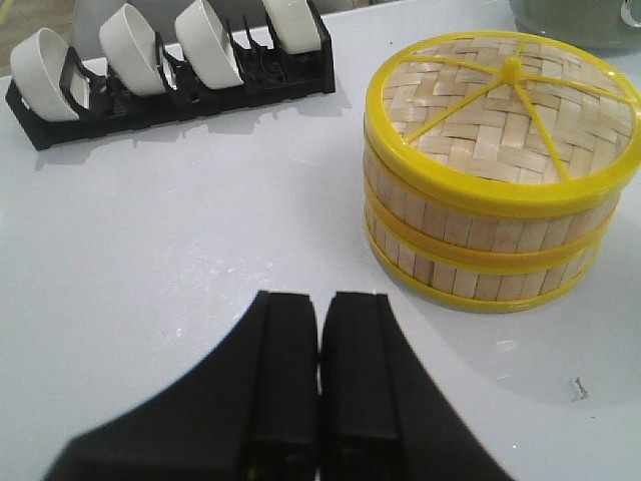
1. What's the depth to the surface at <479, 437>?
0.358 metres
2. how much further is the surface at <43, 242> than the surface at <459, 427> from the cam
0.451 metres
3. depth check: the surface at <406, 165> vs the surface at <304, 409>, which is farther
The surface at <406, 165>
